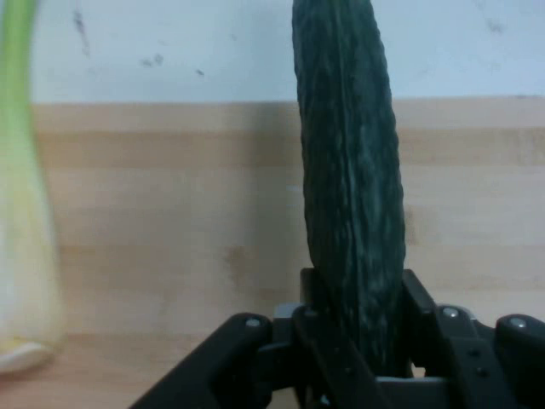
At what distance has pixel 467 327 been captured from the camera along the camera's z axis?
0.127 metres

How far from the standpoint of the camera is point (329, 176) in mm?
155

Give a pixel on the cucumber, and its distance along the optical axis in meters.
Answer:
(349, 187), 0.151 meters

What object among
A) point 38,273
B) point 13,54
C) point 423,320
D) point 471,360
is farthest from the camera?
point 13,54

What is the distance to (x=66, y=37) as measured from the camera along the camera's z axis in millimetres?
346

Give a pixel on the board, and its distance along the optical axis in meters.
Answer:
(169, 230), 0.291 meters

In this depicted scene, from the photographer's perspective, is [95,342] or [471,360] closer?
[471,360]

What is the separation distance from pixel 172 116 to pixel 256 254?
0.327 ft

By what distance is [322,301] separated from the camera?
14.5 centimetres

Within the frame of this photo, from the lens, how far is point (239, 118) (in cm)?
30.9

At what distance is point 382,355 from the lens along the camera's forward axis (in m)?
0.144

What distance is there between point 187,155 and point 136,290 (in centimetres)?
8.3

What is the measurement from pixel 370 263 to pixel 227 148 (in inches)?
6.80

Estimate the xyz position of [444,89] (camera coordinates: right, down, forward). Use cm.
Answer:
(10.6, -7.0, 32.0)

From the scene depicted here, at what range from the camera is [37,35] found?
1.137 feet

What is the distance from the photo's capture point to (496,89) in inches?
12.52

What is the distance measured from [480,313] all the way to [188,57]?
23.4cm

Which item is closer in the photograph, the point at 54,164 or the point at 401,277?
the point at 401,277

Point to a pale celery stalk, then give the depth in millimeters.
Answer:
(22, 221), 282 millimeters

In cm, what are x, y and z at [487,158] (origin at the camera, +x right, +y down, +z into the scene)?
(12.2, -2.6, 29.6)
